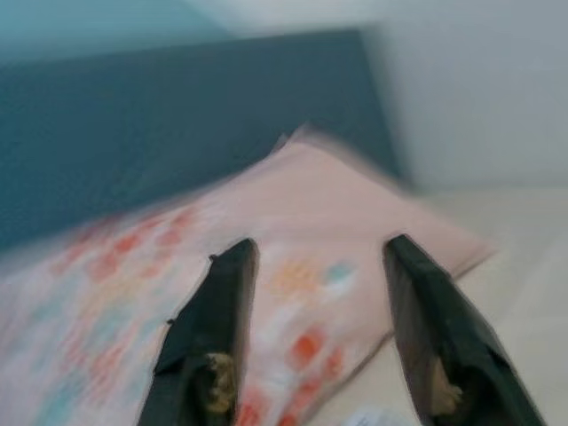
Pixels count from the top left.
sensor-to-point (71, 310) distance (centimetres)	31.6
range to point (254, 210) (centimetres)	43.9
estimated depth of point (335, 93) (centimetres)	78.6
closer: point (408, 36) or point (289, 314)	point (289, 314)
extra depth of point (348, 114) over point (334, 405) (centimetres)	48.0
